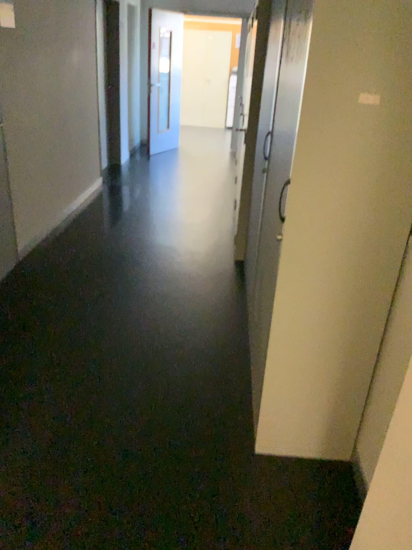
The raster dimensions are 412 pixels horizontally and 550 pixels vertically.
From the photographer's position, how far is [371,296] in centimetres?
159

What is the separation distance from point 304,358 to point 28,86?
9.21 feet

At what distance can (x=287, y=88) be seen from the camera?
186 cm

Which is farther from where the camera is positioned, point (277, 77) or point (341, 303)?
point (277, 77)

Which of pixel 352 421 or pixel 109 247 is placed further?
pixel 109 247

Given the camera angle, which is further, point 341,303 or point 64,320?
point 64,320

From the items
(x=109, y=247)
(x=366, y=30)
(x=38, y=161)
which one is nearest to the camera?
(x=366, y=30)

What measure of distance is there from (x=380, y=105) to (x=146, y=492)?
156 cm

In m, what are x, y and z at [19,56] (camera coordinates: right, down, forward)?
(-1.26, -1.44, 3.13)

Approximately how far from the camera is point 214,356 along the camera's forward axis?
2541 mm

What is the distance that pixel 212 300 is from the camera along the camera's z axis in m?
3.10

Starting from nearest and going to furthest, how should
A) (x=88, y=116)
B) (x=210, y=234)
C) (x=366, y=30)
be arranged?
(x=366, y=30) < (x=210, y=234) < (x=88, y=116)

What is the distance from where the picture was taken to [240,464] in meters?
1.89

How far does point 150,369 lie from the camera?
2.41 m

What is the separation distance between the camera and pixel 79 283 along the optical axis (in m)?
3.23

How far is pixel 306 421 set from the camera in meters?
1.85

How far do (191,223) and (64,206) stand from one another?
3.91 feet

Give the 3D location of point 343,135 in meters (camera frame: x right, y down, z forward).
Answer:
(0.41, -0.40, 1.38)

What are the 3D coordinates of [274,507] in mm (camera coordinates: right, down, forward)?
(257, 881, 1710)

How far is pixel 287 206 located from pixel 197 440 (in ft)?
3.61

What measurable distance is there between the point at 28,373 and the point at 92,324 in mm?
546

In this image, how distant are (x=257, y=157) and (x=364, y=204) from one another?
1635 mm

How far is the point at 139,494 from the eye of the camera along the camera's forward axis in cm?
172
